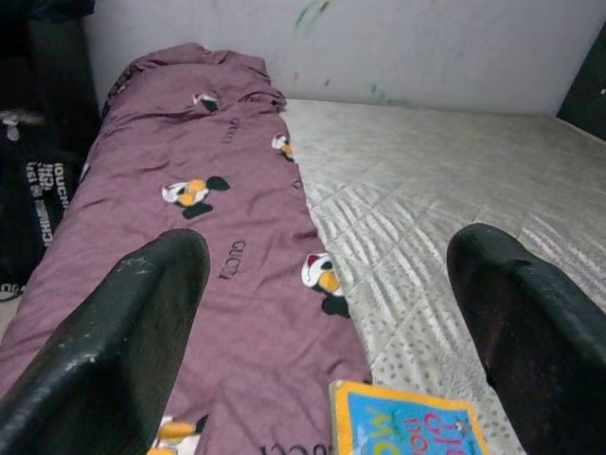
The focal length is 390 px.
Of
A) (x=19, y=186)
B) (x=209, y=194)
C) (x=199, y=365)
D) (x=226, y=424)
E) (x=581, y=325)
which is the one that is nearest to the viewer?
(x=581, y=325)

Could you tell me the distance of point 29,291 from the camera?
0.529 m

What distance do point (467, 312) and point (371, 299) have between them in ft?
1.679

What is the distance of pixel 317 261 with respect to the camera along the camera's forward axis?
61.3cm

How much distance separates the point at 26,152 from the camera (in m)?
0.950

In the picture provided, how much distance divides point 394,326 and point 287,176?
16.31 inches

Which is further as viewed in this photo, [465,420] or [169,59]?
[169,59]

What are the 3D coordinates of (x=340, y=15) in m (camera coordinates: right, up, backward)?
(0.115, 0.689, -1.252)

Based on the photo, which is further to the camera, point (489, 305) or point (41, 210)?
point (41, 210)

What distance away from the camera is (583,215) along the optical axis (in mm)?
917

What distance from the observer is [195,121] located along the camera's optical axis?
0.972 metres

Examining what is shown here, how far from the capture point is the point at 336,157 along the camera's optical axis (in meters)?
0.993

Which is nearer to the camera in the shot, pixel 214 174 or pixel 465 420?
pixel 465 420

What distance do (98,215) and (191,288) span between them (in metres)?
0.656

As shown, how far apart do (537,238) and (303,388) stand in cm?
64.5

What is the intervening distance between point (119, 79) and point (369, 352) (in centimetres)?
109.1

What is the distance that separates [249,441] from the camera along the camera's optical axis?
33.6 centimetres

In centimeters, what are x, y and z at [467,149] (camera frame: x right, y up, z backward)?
(50.0, 23.9, -118.3)

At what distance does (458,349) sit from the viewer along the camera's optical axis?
53.1 centimetres

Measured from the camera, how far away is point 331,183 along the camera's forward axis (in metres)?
0.878

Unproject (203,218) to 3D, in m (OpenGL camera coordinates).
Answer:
(-0.180, 0.015, -0.681)

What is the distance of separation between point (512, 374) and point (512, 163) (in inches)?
48.40

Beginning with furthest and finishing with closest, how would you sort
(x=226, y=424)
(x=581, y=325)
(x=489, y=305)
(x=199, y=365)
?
(x=199, y=365)
(x=226, y=424)
(x=489, y=305)
(x=581, y=325)
